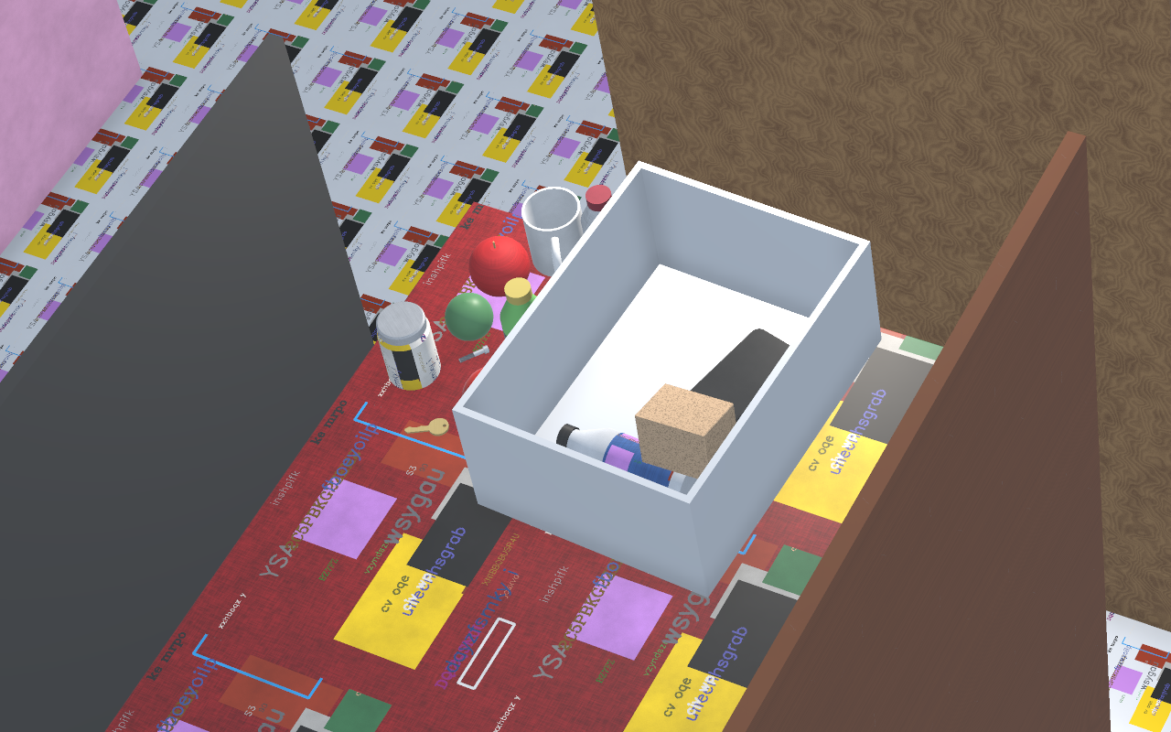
Next, the distance between the mug seen at x=552, y=226 and the jar seen at x=407, y=346. Tell me briefly.
Answer: 0.9 feet
Report the point-to-point distance between the ball seen at x=468, y=317 and the key seen at x=431, y=427. Tell me briefly.
Answer: 0.5 feet
depth from camera for the ball seen at x=468, y=317
Tell me briefly.
Answer: 12.8 feet.
So how far away from us is the mug seen at x=552, y=226 in this picture? Tell me briefly.
Answer: Close to 13.2 feet.
